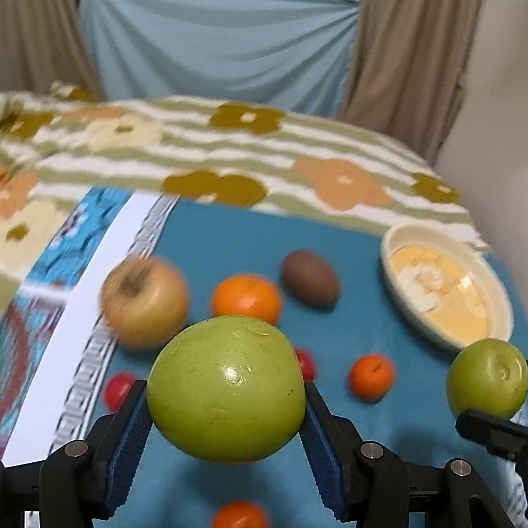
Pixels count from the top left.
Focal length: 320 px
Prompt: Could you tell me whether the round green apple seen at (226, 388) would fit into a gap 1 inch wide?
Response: Nope

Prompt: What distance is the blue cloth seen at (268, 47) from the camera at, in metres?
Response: 1.103 metres

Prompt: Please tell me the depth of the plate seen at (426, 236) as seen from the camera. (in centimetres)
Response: 36.5 centimetres

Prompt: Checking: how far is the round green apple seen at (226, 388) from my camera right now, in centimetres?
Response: 9.0 centimetres

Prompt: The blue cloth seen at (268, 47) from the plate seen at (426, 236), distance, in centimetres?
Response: 133.1 centimetres

